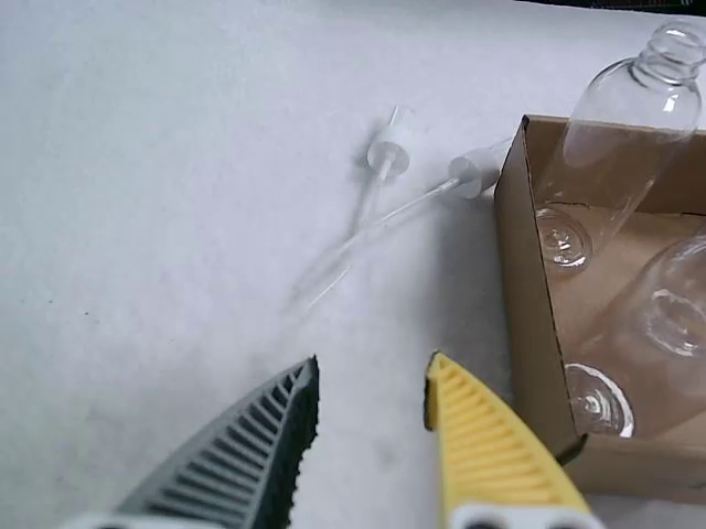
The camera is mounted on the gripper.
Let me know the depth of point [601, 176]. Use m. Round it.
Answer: Approx. 0.19 m.
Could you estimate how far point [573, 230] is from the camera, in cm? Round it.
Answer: Approx. 23 cm.
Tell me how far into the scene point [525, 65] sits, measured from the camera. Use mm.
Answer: Approx. 299 mm.
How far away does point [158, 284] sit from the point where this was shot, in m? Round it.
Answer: Approx. 0.20 m.
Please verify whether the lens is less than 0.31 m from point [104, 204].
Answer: Yes.
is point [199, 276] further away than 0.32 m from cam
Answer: No.
